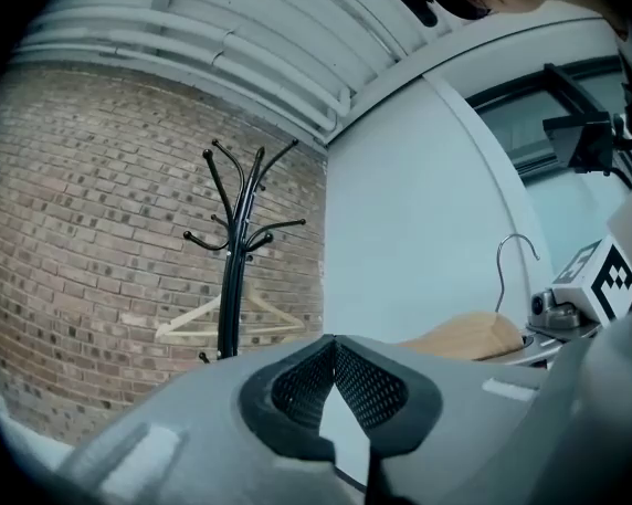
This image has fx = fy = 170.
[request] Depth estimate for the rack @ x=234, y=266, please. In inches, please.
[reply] 15.5 inches
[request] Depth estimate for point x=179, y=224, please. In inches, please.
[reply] 25.8 inches
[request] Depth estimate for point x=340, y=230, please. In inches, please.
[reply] 42.1 inches
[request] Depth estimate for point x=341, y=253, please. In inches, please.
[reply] 39.8 inches
